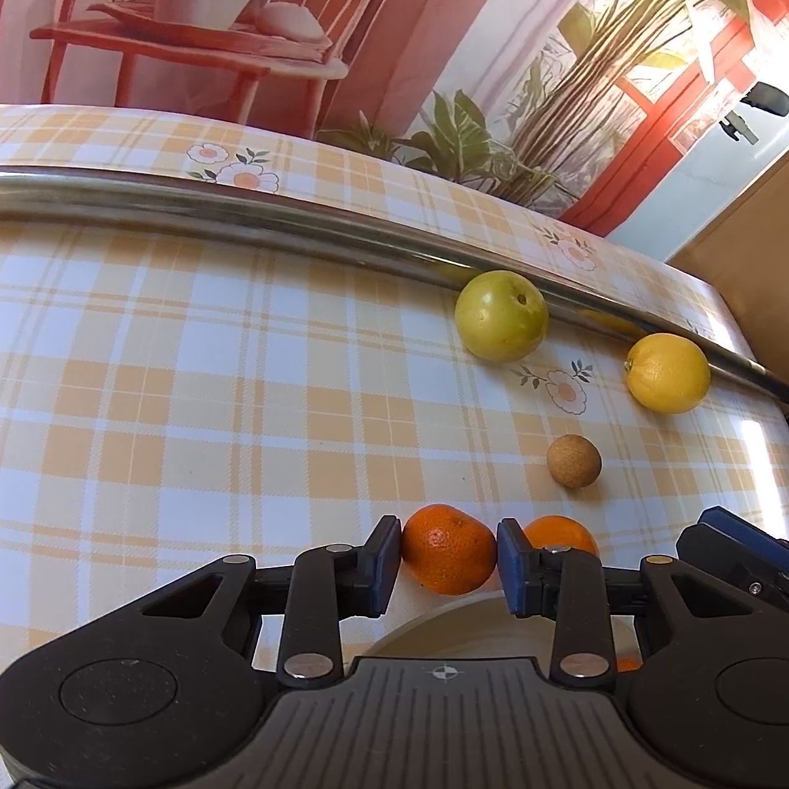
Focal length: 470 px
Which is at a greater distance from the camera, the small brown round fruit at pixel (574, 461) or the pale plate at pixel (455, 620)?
The small brown round fruit
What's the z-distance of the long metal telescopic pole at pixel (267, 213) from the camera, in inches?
7.8 in
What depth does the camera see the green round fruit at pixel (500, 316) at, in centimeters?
22.2 cm
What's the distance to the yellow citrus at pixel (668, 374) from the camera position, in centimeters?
27.1 cm
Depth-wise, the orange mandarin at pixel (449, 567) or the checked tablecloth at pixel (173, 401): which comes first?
The orange mandarin
